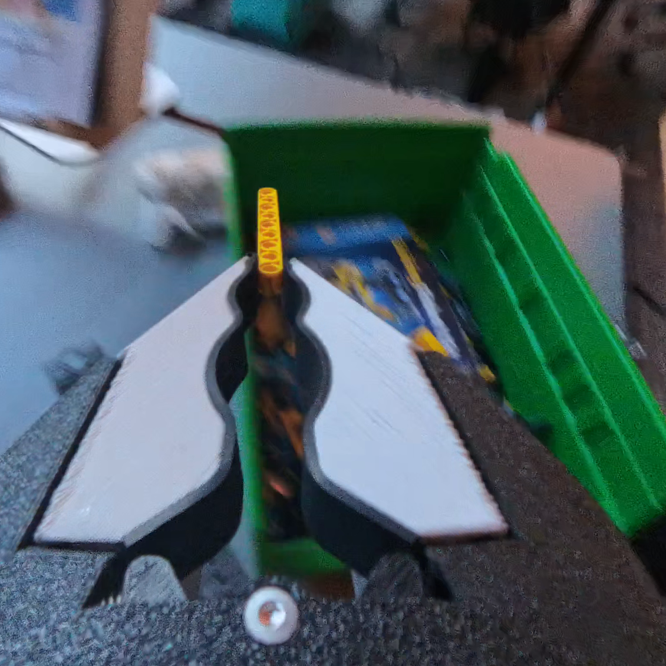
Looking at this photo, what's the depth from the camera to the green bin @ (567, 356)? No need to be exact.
Roughly 32 cm.
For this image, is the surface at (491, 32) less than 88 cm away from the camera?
No.
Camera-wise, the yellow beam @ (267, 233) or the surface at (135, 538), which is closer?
The surface at (135, 538).
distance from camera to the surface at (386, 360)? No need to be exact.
The camera is 10 cm from the surface at (386, 360).
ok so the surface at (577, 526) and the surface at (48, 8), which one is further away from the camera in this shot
My answer is the surface at (48, 8).
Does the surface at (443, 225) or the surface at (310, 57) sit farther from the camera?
That's the surface at (310, 57).
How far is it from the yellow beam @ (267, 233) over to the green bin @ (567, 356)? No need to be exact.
24 cm or so.
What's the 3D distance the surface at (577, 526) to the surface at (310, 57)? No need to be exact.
Somewhere around 206 cm.
